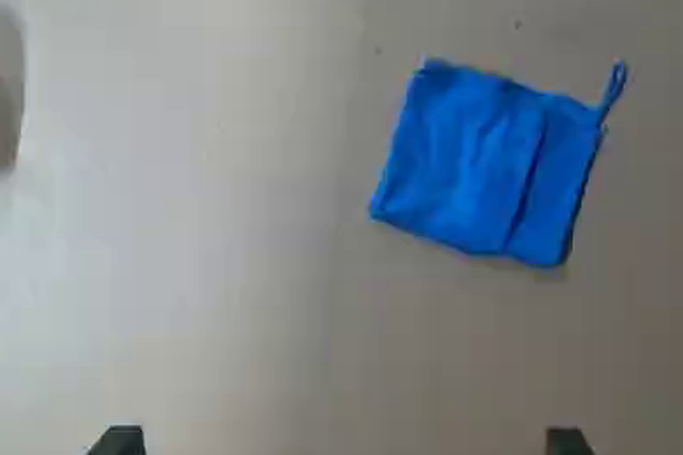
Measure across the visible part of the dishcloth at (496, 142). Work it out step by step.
Real span ≈ 17.1 cm
Opposite edges: (400, 111), (588, 173)
Span in the image = sqrt((588 - 400)^2 + (173 - 111)^2) = 198 px
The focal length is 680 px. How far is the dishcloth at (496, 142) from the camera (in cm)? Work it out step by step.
Depth = focal length * real span / span in the image = 680 * 17.1 / 198 = 58.7 cm
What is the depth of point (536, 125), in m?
0.580
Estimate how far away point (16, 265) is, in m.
0.620
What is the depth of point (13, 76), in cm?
60.3
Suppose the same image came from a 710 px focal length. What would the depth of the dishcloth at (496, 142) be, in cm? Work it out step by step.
Depth = focal length * real span / span in the image = 710 * 17.1 / 198 = 61.3 cm
